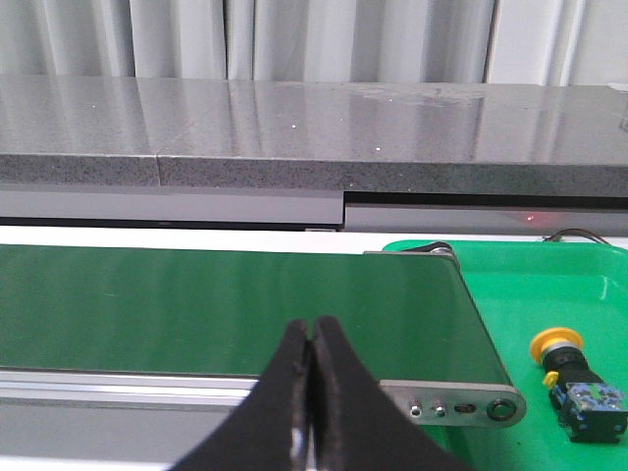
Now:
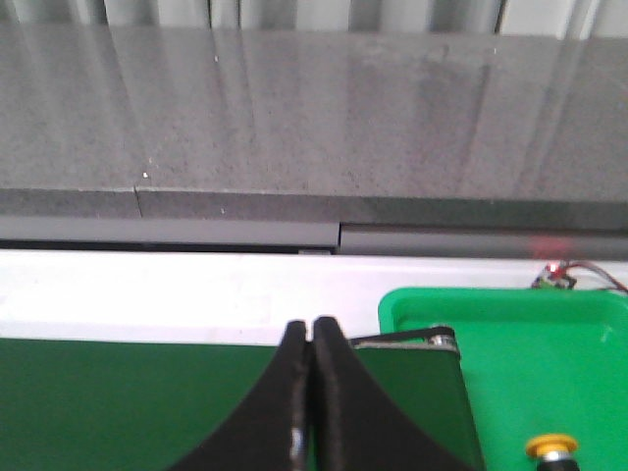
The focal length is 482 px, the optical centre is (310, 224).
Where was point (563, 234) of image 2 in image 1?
[555, 204]
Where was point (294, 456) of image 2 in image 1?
on the gripper
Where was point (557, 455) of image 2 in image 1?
[561, 345]
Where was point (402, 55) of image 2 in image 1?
[399, 93]
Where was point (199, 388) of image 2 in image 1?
[212, 276]
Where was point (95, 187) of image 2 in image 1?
[120, 155]
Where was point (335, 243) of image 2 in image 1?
[339, 222]
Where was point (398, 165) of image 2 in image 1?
[397, 146]
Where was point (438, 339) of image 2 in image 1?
[437, 250]
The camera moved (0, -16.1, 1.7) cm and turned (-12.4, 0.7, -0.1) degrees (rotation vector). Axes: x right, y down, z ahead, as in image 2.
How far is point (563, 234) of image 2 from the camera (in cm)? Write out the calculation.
Same point in image 1: (555, 204)
Lens distortion: small
Corrected for the turn = (555, 204) rotated by (12.4, -0.7, 0.1) degrees = (556, 98)
Shift in y = 98 − 234 = -136 px
Pixels from centre = 98 − 224 = -126 px
Depth = (focal length × move down − pixels from centre × move ahead) / shift = (482 × (-16.1) − (-126) × 1.7) / (-136) = (-7760.2 − (-214.2)) / (-136) = -7546 / (-136) = 55.5 cm
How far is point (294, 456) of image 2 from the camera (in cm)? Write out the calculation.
Same point in image 1: it moves with the camera, so can't triangulate
Depth by eye ≈ 6.2 cm
